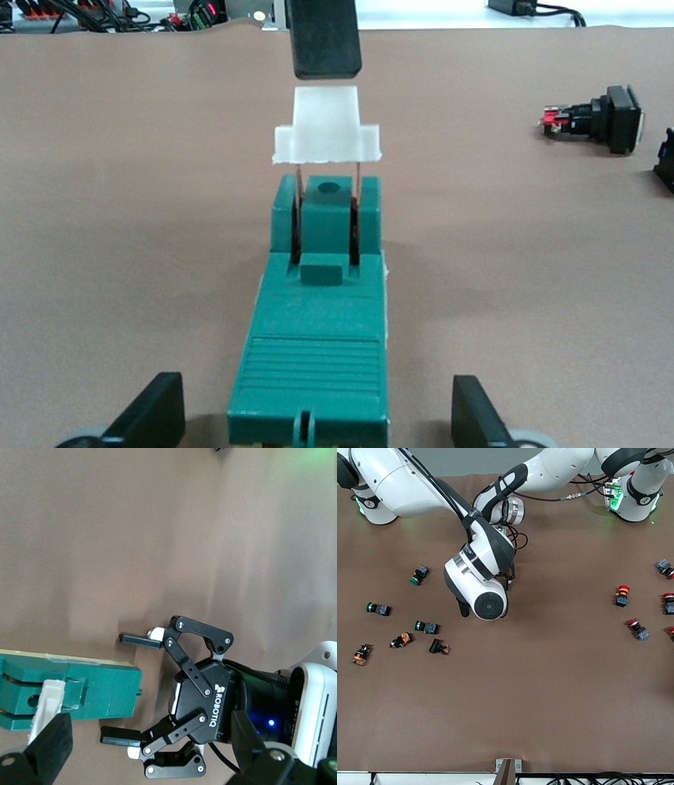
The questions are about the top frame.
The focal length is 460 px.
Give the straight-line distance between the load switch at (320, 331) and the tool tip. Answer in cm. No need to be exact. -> 4 cm
